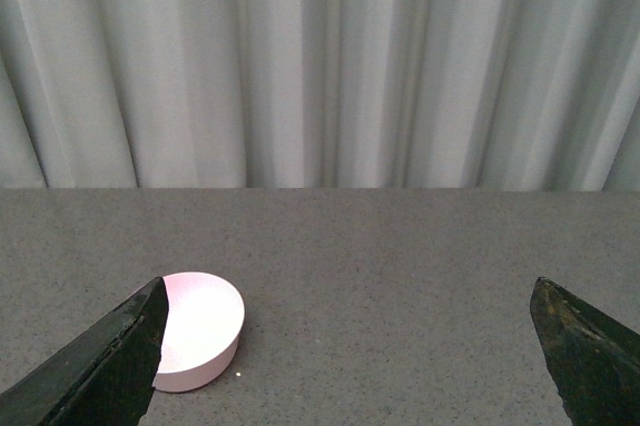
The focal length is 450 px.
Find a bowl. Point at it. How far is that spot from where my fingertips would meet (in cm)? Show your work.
Where the fingertips would meet: pixel (339, 288), depth ~ 10.0 cm
Bowl: pixel (202, 332), depth ~ 45.5 cm
Ahead = object depth - fingertip depth = 45.5 - 10.0 = 35.5 cm
Right of the fingertips ~ -11.3 cm
Down from the fingertips ~ 12.5 cm
Straight-line distance = sqrt(ahead**2 + right**2 + down**2) = sqrt(35.5**2 + (-11.3)**2 + 12.5**2) = 39.3 cm
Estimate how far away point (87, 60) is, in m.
0.591
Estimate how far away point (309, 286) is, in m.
0.516
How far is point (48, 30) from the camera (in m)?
0.561
